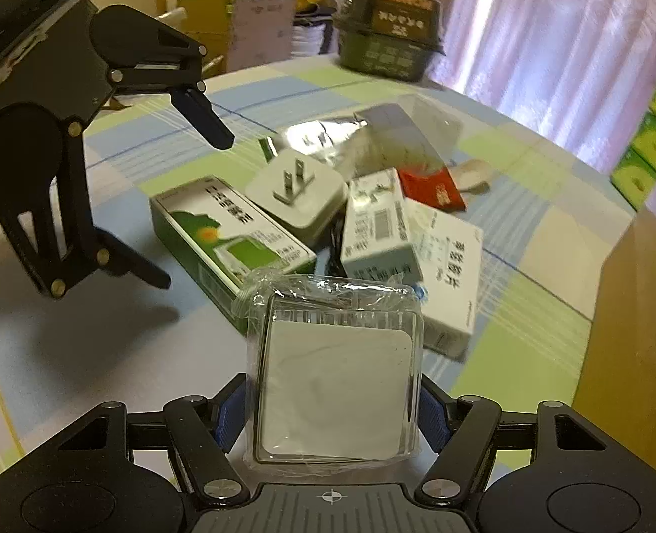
<question>Could you estimate how far the table near <83, 346> is from the camera? Report lengths in cm.</question>
<answer>The camera is 18.3 centimetres from the table near <83, 346>.</answer>
<question>please estimate depth for the plastic-wrapped square pack near <335, 371>
Report lengths in cm.</question>
<answer>Close to 11.6 centimetres.</answer>
<question>Which is farther from the spot the photo was taken from, the point at <478, 187> or the point at <530, 375>?</question>
<answer>I'd go with the point at <478, 187>.</answer>
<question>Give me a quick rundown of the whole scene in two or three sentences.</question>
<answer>A black gripper is at the bottom of the frame with a clear plastic-wrapped square pack between its jaws, and another black gripper reaches in from the left. Behind the pack, a table with a blue, green and white checked cloth holds a few small boxes, a white plug adapter, a red packet and a silvery wrapper. A lidded dark container sits toward the back, with a pale purple curtain behind and cardboard at the right edge.</answer>
<question>Estimate depth: the point at <316, 20>. Report lengths in cm.</question>
<answer>Roughly 126.3 centimetres from the viewpoint.</answer>
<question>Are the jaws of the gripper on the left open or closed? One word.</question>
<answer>Open</answer>
